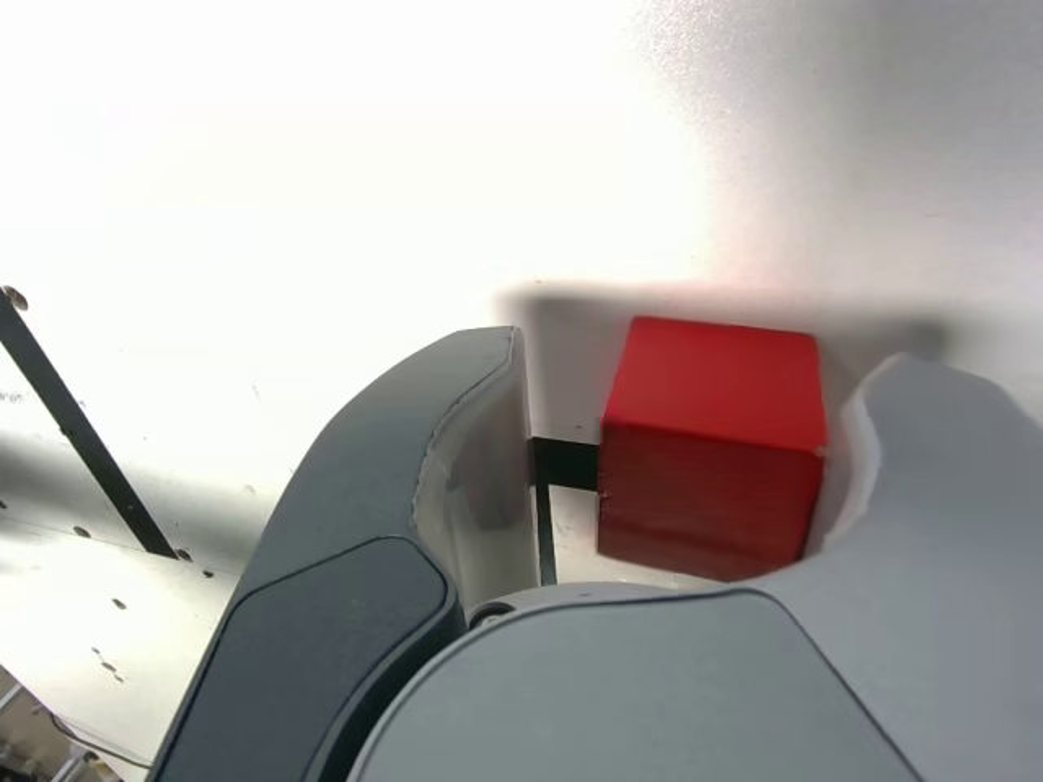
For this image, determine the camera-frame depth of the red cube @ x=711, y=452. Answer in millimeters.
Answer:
~112 mm
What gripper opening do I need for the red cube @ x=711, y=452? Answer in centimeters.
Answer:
~3.8 cm
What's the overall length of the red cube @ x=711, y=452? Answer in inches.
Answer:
~2.1 in
